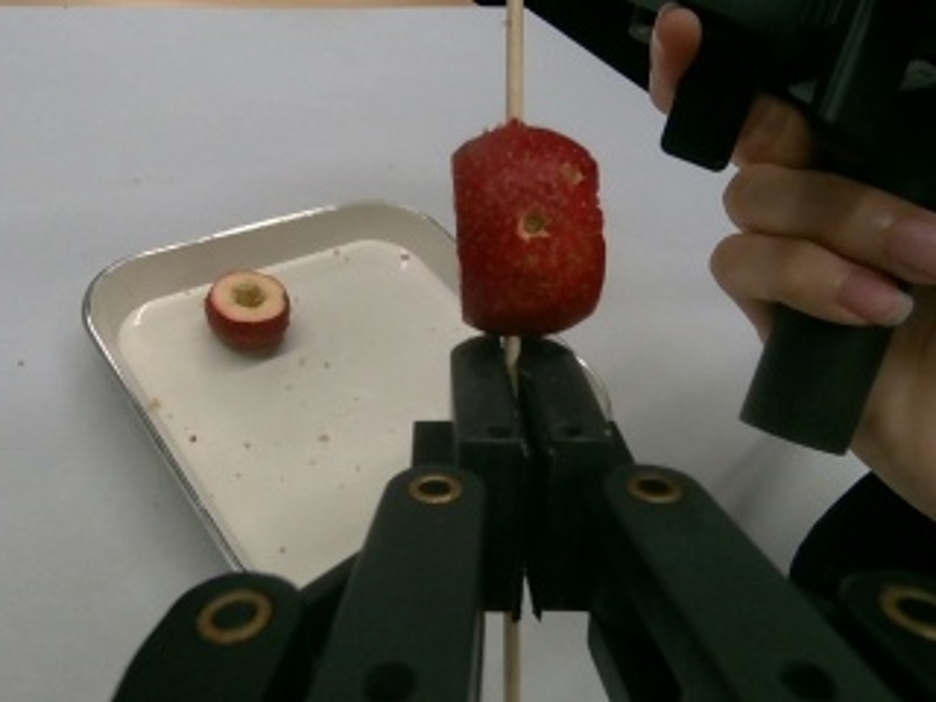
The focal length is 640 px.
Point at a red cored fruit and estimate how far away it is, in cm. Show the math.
Location: (247, 299)
Edge pixels: (206, 312), (288, 312)
Span in pixels = 288 − 206 = 82 px
Physical span ≈ 2.8 cm
Distance = focal length × physical span / span in pixels = 640 × 2.8 / 82 = 21.9 cm
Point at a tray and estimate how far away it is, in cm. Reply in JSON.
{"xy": [279, 431], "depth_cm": 21.2}
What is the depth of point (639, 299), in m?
0.33
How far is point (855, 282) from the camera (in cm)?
12.9
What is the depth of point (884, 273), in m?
0.13
